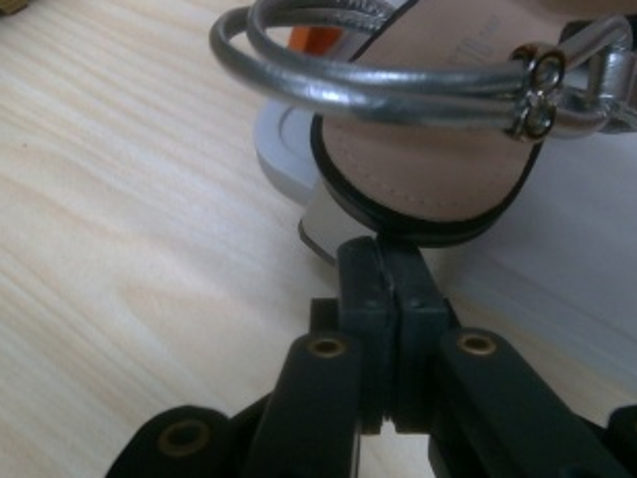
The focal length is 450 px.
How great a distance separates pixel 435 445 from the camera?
7.4 centimetres

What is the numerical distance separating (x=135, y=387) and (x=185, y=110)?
0.11 m

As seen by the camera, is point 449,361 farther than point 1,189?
No

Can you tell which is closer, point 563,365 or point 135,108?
point 563,365

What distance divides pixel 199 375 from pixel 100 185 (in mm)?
83

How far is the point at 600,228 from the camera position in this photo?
0.15 meters

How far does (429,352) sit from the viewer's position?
7.8 centimetres

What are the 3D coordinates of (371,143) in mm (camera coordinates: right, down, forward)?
(11, -20, 93)

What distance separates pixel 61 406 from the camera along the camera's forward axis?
0.15m

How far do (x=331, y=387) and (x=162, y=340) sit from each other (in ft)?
0.35

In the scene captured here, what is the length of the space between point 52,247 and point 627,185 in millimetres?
210

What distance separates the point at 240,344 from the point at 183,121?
0.09 meters

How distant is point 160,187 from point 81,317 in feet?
0.18

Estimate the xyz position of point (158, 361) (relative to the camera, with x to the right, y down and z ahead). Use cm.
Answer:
(-5.3, 4.1, 15.0)

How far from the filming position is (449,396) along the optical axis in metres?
0.07

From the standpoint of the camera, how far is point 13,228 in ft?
0.55

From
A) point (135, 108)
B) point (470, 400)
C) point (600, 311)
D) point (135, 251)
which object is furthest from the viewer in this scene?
point (135, 108)

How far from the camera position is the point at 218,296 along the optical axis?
0.16 meters

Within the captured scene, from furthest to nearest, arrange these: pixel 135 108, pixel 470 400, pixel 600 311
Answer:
pixel 135 108, pixel 600 311, pixel 470 400

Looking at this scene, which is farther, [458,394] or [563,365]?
[563,365]

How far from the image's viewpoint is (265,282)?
0.16m

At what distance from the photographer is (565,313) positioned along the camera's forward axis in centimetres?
14.4

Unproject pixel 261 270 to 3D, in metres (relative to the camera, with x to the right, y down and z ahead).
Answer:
(-0.020, 0.011, 0.160)
